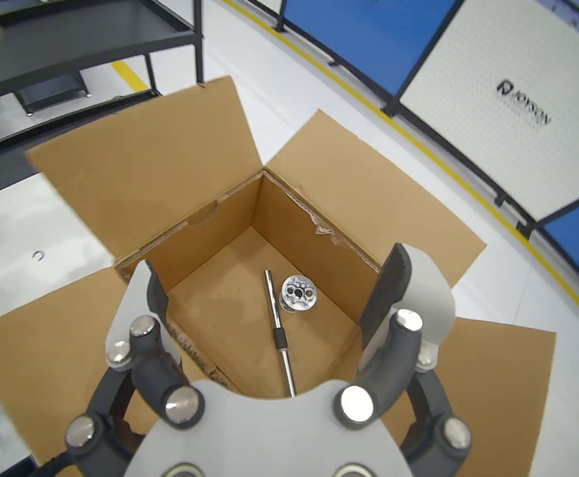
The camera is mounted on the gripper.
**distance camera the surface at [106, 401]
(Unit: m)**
about 0.069 metres

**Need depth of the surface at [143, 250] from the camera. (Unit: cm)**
about 25.0 centimetres

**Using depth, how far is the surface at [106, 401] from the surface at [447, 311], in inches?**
about 4.6 inches

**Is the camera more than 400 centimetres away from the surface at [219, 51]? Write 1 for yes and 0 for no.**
0

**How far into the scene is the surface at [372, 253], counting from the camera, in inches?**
about 12.0 inches

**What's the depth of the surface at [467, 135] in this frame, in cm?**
about 169.9 centimetres

